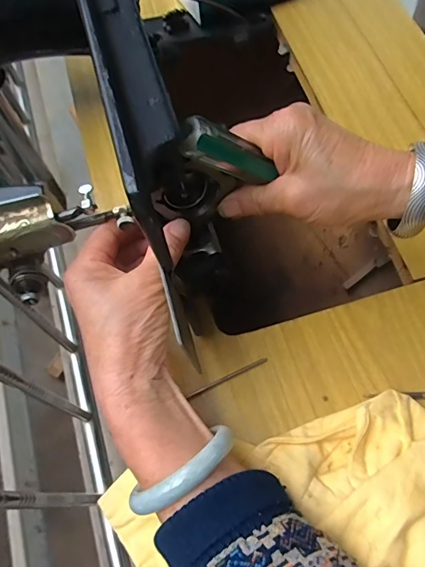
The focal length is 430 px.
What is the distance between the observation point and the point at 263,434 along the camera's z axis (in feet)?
1.03

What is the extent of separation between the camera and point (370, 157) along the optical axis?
0.26 meters

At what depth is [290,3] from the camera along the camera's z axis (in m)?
0.56

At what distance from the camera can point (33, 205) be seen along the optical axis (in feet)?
0.99

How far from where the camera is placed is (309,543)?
9.01 inches

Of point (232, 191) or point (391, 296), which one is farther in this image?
point (391, 296)

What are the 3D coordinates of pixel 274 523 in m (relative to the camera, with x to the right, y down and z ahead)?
(0.034, 0.134, 0.229)

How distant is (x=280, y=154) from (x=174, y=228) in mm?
91

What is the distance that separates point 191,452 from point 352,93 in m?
0.43

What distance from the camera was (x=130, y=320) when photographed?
10.52 inches

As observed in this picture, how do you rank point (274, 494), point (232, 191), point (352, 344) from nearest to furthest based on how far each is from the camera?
point (274, 494)
point (232, 191)
point (352, 344)

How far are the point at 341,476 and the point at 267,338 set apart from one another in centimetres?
12.0

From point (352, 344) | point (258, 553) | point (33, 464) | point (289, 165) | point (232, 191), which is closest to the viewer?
point (258, 553)

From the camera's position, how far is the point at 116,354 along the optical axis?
26.0 centimetres

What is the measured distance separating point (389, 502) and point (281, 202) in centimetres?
20.9

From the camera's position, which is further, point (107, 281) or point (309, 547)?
point (107, 281)

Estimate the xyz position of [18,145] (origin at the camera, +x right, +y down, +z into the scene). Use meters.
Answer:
(-0.419, -0.298, 1.010)

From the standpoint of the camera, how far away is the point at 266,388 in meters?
0.33

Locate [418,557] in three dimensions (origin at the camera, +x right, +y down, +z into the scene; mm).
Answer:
(128, 171, 246)

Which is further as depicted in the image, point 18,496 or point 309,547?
point 18,496

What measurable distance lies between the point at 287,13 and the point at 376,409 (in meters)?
0.50

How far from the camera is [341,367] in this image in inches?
13.32

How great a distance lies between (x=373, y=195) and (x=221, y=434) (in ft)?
0.57
